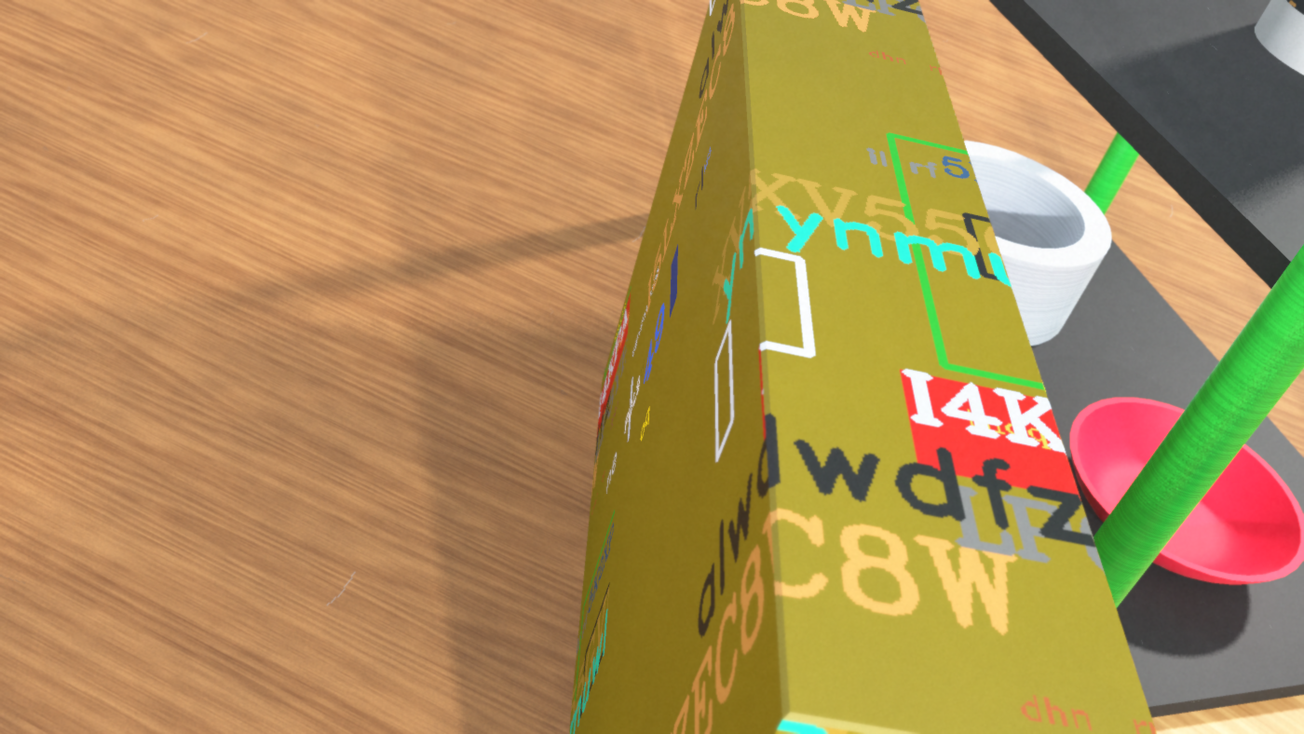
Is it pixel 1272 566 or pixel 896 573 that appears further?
pixel 1272 566

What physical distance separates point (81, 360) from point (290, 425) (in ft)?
0.26

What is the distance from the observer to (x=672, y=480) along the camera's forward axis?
27.8cm

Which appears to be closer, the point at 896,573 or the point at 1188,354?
the point at 896,573

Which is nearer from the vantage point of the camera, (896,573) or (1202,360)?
(896,573)

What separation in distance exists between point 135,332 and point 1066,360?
15.96 inches

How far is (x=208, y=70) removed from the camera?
601mm

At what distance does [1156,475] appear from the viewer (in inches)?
12.46

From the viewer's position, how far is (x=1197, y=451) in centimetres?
30.6

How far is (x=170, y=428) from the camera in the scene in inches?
16.74

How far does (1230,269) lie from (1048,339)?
0.19m

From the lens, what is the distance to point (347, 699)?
0.36 metres

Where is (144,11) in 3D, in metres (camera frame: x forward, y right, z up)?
(0.628, -0.262, 0.183)

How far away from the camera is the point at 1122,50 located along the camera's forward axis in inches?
14.32

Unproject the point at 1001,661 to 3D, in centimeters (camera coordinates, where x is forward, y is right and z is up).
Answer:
(17.1, 4.9, -4.1)

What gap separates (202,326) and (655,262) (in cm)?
18.8

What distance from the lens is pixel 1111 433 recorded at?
515 mm

